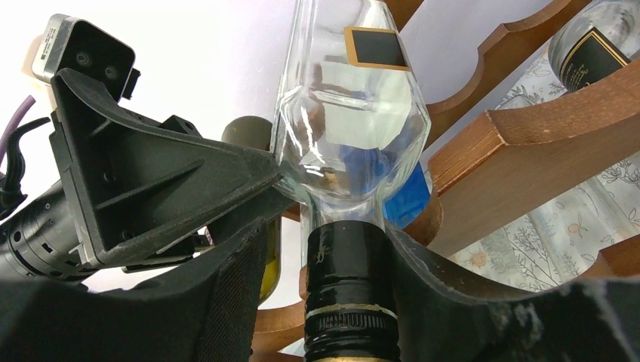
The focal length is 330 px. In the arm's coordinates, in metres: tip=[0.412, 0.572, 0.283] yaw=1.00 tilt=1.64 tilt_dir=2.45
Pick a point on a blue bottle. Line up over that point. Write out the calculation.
Blue bottle: pixel (405, 205)
Spot straight below the gripper: (321, 224)
Error right in the image ≈ -0.043 m, ignoring height (the point only appears right of the landing spot because of the viewpoint)
Error up in the image ≈ 0.103 m
Image right, in the arm's axes = (cos(yaw), sin(yaw)) = (cos(1.00), sin(1.00)) = (0.540, 0.841)
Image up, in the arm's axes = (-sin(yaw), cos(yaw)) = (-0.841, 0.540)
Move = error right × image right + error up × image up = -0.043 × (0.540, 0.841) + 0.103 × (-0.841, 0.540) = (-0.110, 0.019) m
New position = tip + move = (0.412, 0.572) + (-0.110, 0.019) = (0.302, 0.591) m
Distance to move = √((-0.110)² + 0.019²) = 0.112 m
Lined up already (within 0.02 m)? 0.112 ≥ 0.02, so no
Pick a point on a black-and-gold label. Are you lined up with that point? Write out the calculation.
Black-and-gold label: pixel (594, 59)
Spot straight below the gripper: (321, 224)
Error right in the image ≈ 0.123 m
Error up in the image ≈ 0.151 m
Image right, in the arm's axes = (cos(yaw), sin(yaw)) = (cos(1.00), sin(1.00)) = (0.540, 0.841)
Image up, in the arm's axes = (-sin(yaw), cos(yaw)) = (-0.841, 0.540)
Move = error right × image right + error up × image up = 0.123 × (0.540, 0.841) + 0.151 × (-0.841, 0.540) = (-0.061, 0.185) m
New position = tip + move = (0.412, 0.572) + (-0.061, 0.185) = (0.351, 0.757) m
Distance to move = √((-0.061)² + 0.185²) = 0.195 m
Lined up (within 0.02 m)? 0.195 ≥ 0.02, so no
